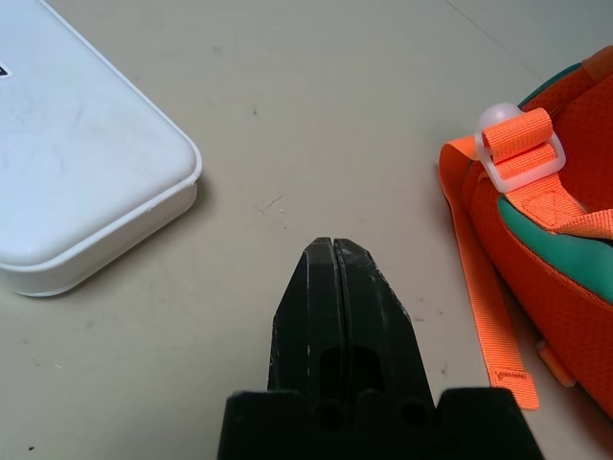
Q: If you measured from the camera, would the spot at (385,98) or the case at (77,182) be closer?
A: case at (77,182)
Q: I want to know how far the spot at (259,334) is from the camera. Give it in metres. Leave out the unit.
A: 0.150
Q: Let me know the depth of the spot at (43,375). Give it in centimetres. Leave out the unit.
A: 11.8
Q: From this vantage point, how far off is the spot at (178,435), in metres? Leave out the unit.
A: 0.123
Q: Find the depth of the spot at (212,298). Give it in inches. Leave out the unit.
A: 5.9
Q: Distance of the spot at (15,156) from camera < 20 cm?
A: Yep.
